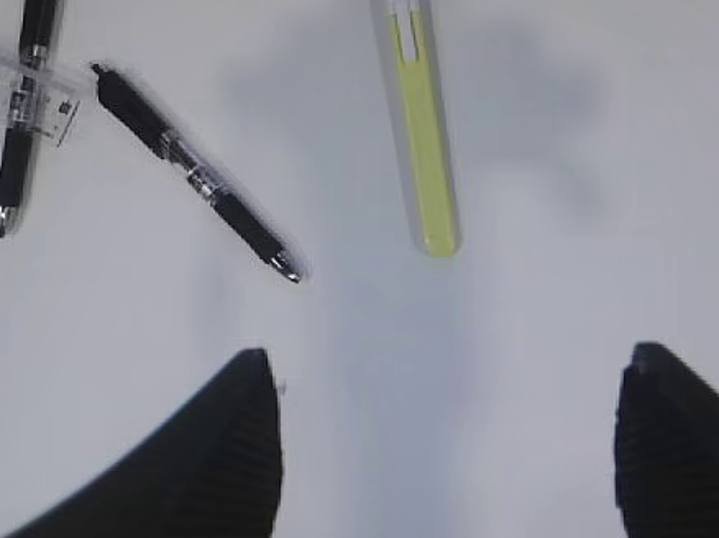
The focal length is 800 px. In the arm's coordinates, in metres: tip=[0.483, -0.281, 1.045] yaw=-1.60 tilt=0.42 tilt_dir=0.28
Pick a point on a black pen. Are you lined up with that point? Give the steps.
Black pen: pixel (115, 92)
Where the gripper would land: (506, 238)
Error right in the image ≈ -0.189 m
Error up in the image ≈ 0.072 m
Image right, in the arm's axes = (cos(yaw), sin(yaw)) = (cos(-1.60), sin(-1.60)) = (-0.029, -1.000)
Image up, in the arm's axes = (-sin(yaw), cos(yaw)) = (1.000, -0.029)
Move = error right × image right + error up × image up = -0.189 × (-0.029, -1.000) + 0.072 × (1.000, -0.029) = (0.077, 0.187) m
Target = tip + move = (0.483, -0.281) + (0.077, 0.187) = (0.560, -0.094) m
Length of the move = √(0.077² + 0.187²) = 0.202 m
Lined up (within 0.02 m)? 0.202 ≥ 0.02, so no
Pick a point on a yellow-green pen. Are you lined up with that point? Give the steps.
Yellow-green pen: pixel (411, 41)
Where the gripper would land: (506, 238)
Error right in the image ≈ -0.044 m
Error up in the image ≈ 0.093 m
Image right, in the arm's axes = (cos(yaw), sin(yaw)) = (cos(-1.60), sin(-1.60)) = (-0.029, -1.000)
Image up, in the arm's axes = (-sin(yaw), cos(yaw)) = (1.000, -0.029)
Move = error right × image right + error up × image up = -0.044 × (-0.029, -1.000) + 0.093 × (1.000, -0.029) = (0.094, 0.041) m
Target = tip + move = (0.483, -0.281) + (0.094, 0.041) = (0.577, -0.240) m
Length of the move = √(0.094² + 0.041²) = 0.103 m
Lined up (within 0.02 m)? 0.103 ≥ 0.02, so no
